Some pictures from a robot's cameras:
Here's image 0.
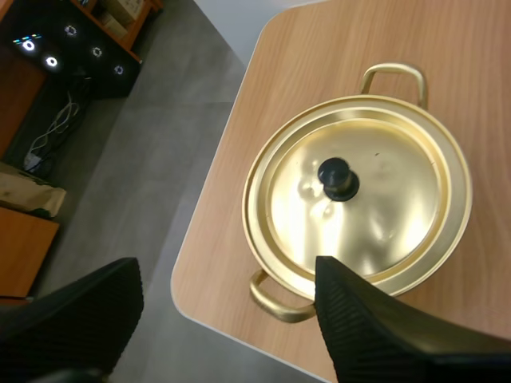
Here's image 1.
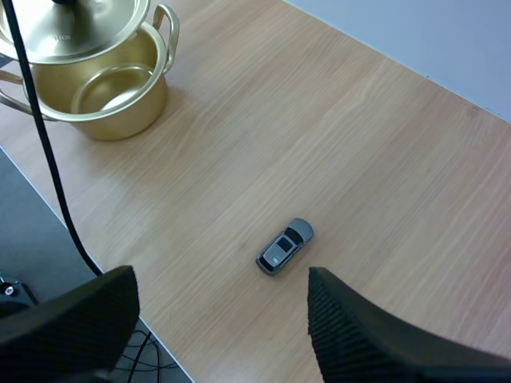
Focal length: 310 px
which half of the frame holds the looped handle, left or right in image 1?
Left
